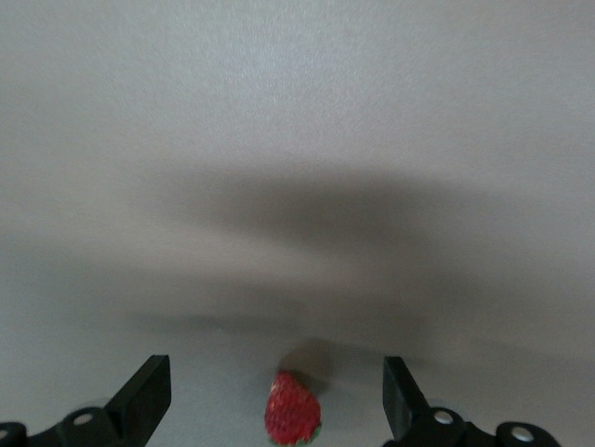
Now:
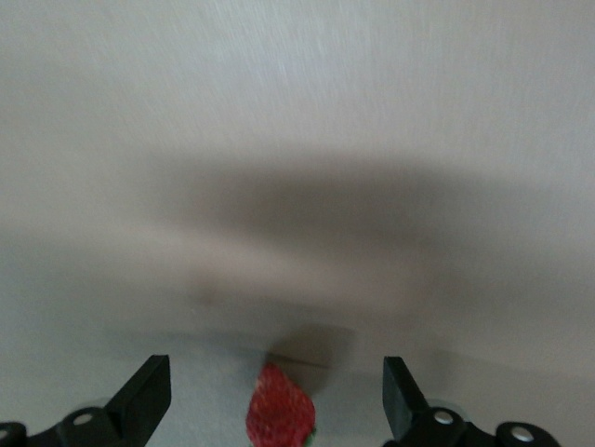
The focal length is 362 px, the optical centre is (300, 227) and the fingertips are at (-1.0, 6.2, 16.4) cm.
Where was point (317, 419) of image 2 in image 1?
[322, 414]
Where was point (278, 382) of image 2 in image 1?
[289, 385]
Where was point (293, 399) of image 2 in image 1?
[302, 399]
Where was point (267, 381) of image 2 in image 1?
[280, 385]
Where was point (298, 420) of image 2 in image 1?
[307, 416]
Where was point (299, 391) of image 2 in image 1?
[307, 392]
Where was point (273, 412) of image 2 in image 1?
[286, 410]
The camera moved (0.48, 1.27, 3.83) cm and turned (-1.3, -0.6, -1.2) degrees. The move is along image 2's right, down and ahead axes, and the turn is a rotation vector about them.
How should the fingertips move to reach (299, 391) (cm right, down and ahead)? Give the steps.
Match in image 1: (307, 392)
Lens distortion: small
Without the rotation = (307, 392) rotated by (1.3, 0.6, 1.2) degrees = (307, 382)
Parallax in y = 382 - 391 = -9 px, too small to triangulate
Depth ≈ 15.6 cm
Right of the camera = (x - centre x) * depth / focal length = (299 - 300) * 15.6 / 362 = 0.0 cm
Down from the camera = (y - centre y) * depth / focal length = (391 - 227) * 15.6 / 362 = 7.1 cm
From the fingertips = (right, down, depth) - fingertips = (0.0, 7.1, 15.6) - (-1.0, 6.2, 16.4) = (1.0, 0.9, -0.8) cm
Would the fingertips close on that exact spot? yes
